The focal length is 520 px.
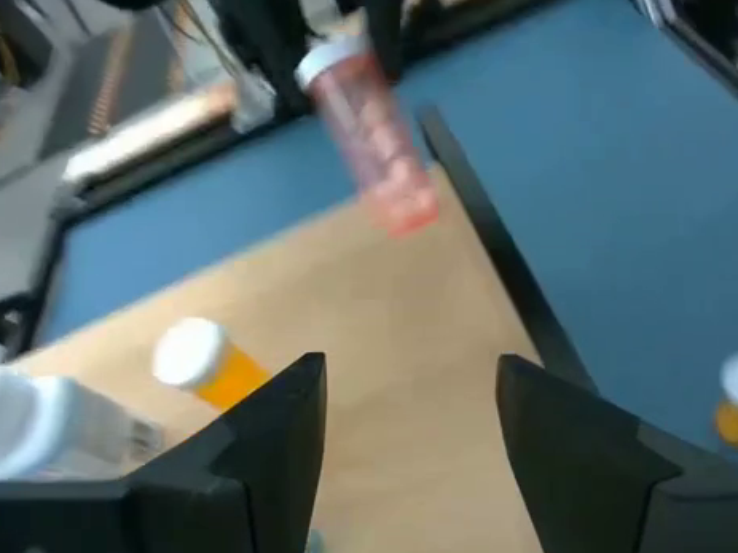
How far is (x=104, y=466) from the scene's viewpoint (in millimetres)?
206

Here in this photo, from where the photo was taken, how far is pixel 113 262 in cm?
60.8

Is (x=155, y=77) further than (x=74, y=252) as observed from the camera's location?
Yes

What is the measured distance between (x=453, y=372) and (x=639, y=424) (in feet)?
0.43

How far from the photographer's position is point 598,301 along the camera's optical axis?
35.4 centimetres

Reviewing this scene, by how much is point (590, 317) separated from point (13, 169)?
3.59 metres

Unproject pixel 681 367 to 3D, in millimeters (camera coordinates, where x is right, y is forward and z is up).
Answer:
(188, 308, -55)

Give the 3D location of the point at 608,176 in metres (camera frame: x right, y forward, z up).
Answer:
(0.190, 0.410, 0.080)

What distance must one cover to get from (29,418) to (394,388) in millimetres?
138

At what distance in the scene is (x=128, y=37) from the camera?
351.9cm

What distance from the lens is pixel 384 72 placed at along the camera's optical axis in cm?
15.4

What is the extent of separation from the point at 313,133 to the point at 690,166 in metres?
0.38

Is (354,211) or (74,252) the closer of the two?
(354,211)

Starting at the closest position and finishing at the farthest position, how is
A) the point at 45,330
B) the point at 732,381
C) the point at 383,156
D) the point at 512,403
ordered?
the point at 512,403
the point at 383,156
the point at 732,381
the point at 45,330

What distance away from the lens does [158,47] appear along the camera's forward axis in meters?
3.23

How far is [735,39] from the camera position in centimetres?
62.4

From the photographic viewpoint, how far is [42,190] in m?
2.77
